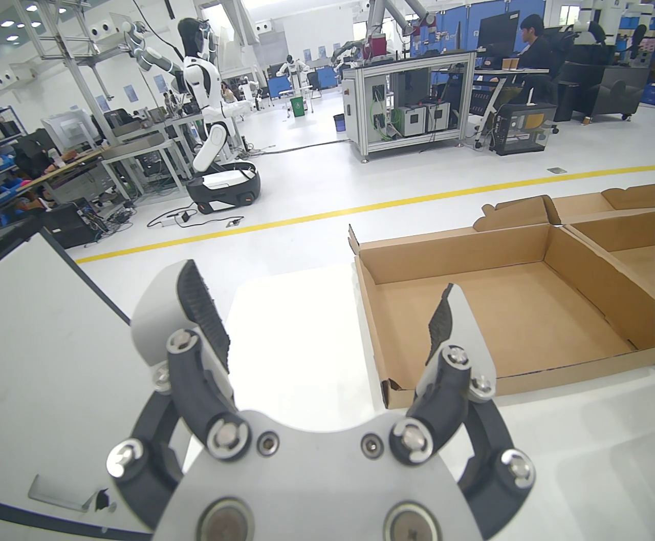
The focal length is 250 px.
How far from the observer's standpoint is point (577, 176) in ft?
6.245

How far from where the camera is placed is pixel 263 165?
11.225 feet

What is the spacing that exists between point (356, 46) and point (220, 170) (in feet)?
7.964

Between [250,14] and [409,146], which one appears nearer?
[409,146]

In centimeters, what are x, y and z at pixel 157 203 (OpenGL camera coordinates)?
(-206.3, 89.2, -303.7)

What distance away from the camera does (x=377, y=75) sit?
244.8 centimetres

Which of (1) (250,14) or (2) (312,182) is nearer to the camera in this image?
(2) (312,182)

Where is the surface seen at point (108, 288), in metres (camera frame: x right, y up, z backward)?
(-1.609, -0.112, -1.792)

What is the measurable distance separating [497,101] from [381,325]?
3.414m

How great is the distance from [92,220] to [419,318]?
3419 mm

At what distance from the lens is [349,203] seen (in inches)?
85.24

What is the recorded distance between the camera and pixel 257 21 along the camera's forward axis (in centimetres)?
471.8

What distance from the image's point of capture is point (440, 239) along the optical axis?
39.3cm

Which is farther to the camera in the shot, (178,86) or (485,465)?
(178,86)

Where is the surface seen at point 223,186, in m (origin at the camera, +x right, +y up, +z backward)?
(-0.938, 0.848, -2.358)

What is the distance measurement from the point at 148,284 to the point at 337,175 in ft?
6.800

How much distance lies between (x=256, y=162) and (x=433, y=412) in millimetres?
3982

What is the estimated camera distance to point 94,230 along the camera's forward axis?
2501mm

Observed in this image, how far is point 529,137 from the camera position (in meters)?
2.384

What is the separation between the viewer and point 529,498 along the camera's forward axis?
0.188m

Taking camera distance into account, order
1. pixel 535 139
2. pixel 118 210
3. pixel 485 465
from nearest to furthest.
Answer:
pixel 485 465
pixel 535 139
pixel 118 210

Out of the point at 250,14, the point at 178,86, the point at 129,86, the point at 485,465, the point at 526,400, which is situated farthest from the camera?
the point at 250,14

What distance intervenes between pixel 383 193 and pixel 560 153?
74.04 inches
